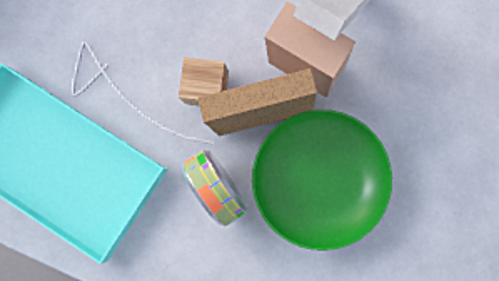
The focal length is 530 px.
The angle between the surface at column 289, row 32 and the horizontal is 0 deg.
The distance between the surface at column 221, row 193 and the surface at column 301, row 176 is 12 cm.
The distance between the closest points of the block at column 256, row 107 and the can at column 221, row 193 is 2 cm.
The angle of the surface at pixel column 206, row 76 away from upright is 90 deg.
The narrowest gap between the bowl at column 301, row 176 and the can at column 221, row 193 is 1 cm.
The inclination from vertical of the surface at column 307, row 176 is 90 deg.
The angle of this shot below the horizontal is 82 deg.
